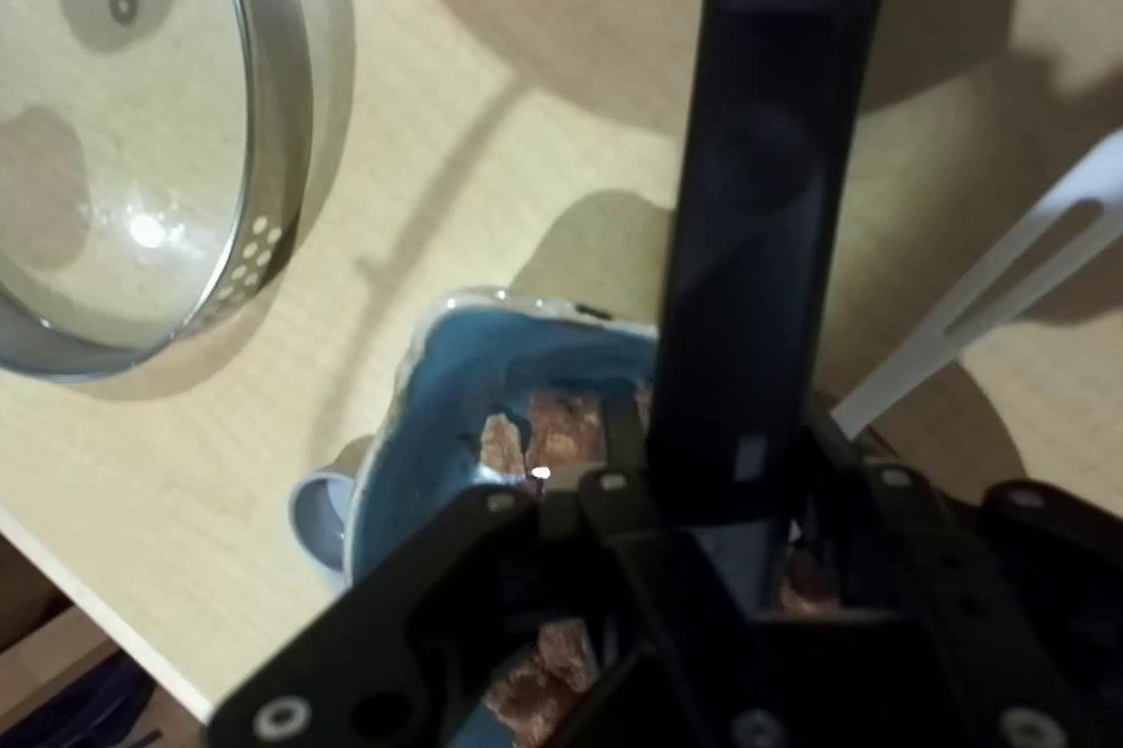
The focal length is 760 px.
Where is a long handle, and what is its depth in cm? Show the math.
Pixel: (763, 209)
Opposite edges: (670, 247), (828, 269)
Apparent span = √((828 − 670)² + (269 − 247)²) = 160 px
True span ≈ 2.8 cm
Depth = focal length × true span / apparent span = 760 × 2.8 / 160 = 13.3 cm
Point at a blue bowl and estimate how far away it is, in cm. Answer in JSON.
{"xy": [436, 416], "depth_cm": 22.5}
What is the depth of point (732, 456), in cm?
14.4
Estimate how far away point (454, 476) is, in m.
0.239
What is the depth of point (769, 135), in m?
0.129
